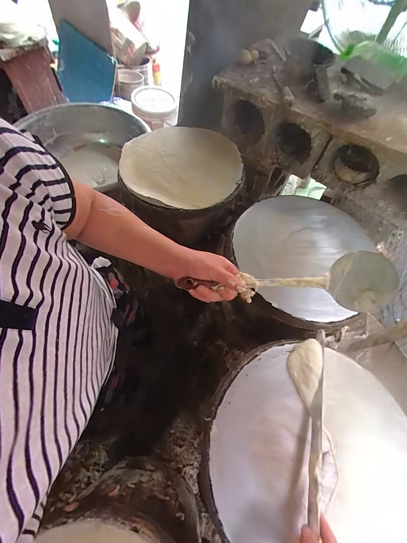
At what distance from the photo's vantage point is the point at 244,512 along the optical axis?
36.9 centimetres

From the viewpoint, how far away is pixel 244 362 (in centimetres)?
48.0

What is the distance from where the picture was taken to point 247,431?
41.8cm

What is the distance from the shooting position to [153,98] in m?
1.217

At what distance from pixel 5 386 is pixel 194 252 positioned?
0.889 feet

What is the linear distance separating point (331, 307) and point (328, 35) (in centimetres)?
189.3

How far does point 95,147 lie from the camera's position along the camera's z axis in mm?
1177

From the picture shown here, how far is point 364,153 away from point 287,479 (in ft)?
2.603

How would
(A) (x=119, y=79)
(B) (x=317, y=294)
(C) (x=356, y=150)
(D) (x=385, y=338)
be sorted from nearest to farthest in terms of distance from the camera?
(B) (x=317, y=294) < (C) (x=356, y=150) < (D) (x=385, y=338) < (A) (x=119, y=79)

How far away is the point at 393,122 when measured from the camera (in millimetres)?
639

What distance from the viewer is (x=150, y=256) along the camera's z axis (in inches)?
15.54

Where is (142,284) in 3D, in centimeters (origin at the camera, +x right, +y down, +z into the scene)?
(-35.9, 7.6, 141.6)

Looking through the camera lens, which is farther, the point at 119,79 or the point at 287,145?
the point at 119,79

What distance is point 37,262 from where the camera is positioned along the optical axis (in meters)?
0.239

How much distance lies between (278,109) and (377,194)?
0.388m

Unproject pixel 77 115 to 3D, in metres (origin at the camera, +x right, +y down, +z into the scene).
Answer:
(-0.593, -0.734, 1.128)

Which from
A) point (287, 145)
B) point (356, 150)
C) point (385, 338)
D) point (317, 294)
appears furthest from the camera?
point (385, 338)

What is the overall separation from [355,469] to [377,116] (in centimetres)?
80.9

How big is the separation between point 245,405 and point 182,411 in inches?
32.79

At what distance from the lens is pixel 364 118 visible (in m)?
0.616

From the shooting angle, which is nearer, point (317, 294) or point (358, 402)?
point (358, 402)

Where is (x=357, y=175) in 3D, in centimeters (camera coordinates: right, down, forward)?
(47.2, -29.4, 73.2)

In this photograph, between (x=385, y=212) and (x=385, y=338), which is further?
(x=385, y=338)
